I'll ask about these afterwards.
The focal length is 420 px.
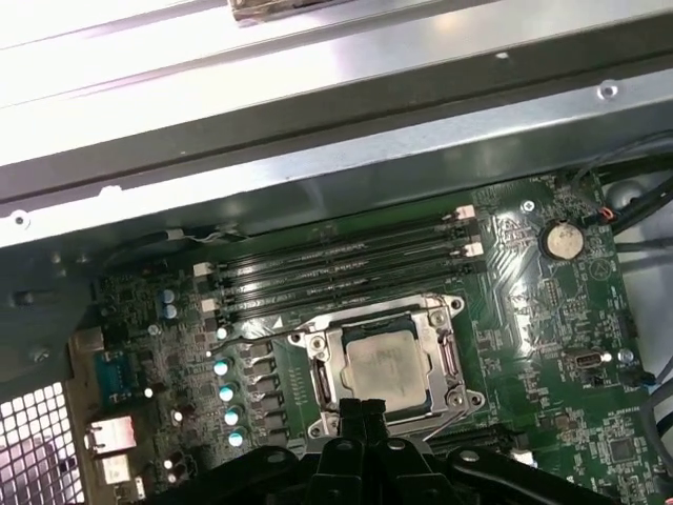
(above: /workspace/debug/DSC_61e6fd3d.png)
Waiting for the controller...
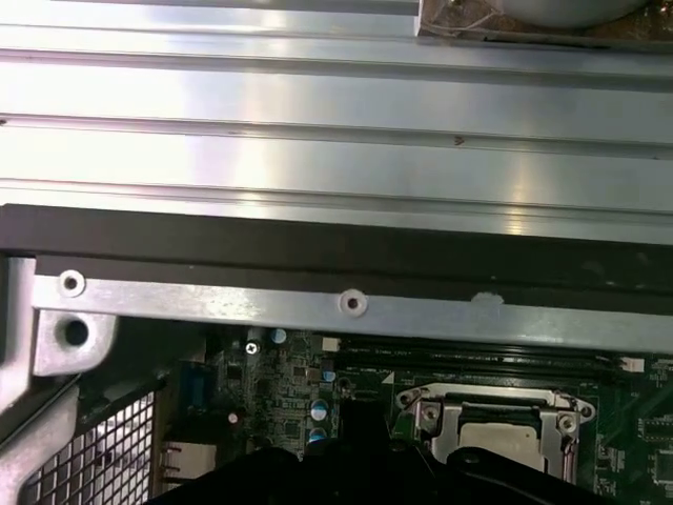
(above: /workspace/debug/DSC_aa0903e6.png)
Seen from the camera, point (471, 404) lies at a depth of 0.213 meters.
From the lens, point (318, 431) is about 0.215 meters away.
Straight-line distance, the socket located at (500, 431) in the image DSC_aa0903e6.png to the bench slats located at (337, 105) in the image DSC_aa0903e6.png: 0.201 meters.
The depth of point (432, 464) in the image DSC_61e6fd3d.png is 0.109 meters.
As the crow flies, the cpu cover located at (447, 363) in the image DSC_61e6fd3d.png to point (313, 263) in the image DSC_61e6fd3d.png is 0.094 meters.
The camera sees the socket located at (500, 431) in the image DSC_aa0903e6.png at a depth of 0.208 meters.
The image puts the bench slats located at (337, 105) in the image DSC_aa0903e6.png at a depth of 0.250 meters.
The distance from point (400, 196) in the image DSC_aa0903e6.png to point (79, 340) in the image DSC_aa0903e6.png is 0.199 meters.
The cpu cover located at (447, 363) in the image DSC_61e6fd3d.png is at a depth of 0.233 meters.
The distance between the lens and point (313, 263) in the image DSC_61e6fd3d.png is 0.242 meters.
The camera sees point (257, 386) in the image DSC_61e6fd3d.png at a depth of 0.237 meters.
